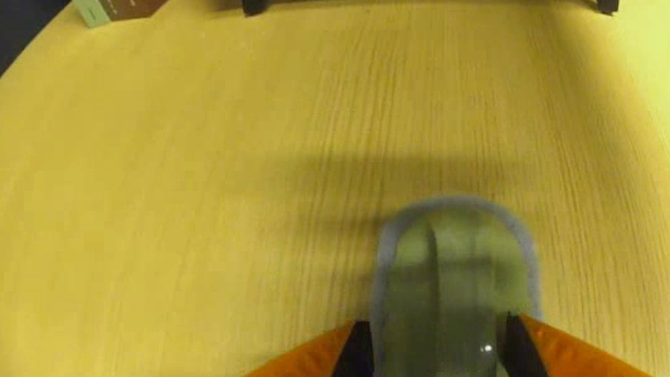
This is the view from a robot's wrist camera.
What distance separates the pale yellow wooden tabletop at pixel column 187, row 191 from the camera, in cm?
27.4 centimeters

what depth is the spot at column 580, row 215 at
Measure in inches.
8.0 inches

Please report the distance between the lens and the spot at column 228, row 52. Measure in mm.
347 millimeters

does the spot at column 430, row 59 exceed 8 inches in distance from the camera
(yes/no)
yes

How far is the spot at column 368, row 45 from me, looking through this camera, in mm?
313 millimeters

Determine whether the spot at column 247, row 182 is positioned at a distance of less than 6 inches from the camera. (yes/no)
no

